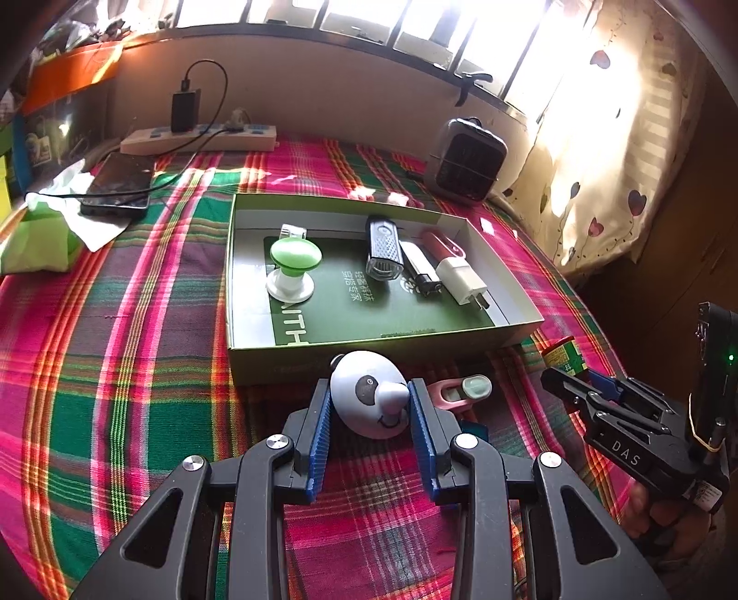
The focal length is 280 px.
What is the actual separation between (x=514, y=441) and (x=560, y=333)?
17.8 cm

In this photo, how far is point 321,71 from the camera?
1.211ft

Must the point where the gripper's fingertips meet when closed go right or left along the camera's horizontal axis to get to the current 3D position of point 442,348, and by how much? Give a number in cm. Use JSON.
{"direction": "right", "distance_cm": 4.8}

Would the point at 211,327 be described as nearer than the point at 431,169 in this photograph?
Yes

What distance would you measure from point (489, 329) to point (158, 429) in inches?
8.29

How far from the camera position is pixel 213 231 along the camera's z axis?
0.208m

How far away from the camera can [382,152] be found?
504mm

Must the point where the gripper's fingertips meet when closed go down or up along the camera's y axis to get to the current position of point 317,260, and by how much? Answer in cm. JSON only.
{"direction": "up", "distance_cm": 6.8}

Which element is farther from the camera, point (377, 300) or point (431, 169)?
point (431, 169)

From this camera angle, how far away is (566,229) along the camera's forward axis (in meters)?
0.519

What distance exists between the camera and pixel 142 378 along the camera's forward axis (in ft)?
0.393

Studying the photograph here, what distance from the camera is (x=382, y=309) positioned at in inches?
8.26

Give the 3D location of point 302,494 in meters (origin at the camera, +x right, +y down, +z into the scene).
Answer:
(-0.017, 0.048, 0.063)

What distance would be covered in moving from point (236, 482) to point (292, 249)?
0.142m

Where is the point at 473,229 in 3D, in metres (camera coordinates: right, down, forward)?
(0.116, -0.092, 0.287)

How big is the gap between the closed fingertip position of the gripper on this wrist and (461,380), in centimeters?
6.7

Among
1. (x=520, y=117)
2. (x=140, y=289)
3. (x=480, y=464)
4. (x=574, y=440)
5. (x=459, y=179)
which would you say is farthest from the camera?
(x=520, y=117)

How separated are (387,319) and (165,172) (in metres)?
0.324

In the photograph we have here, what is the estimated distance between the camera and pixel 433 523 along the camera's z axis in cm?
12.0

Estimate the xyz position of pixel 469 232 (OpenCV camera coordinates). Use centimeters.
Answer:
(11.3, -9.0, 29.3)

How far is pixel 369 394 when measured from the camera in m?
0.106

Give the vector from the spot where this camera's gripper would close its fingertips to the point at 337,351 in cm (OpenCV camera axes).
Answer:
(-1.5, -1.6, 0.8)

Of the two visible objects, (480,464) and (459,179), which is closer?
(480,464)

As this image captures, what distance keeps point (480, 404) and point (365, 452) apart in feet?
0.302

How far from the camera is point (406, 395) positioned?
10.5 centimetres

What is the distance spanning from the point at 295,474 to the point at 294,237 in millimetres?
162

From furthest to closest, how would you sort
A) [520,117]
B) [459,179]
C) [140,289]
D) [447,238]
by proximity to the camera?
1. [520,117]
2. [459,179]
3. [447,238]
4. [140,289]
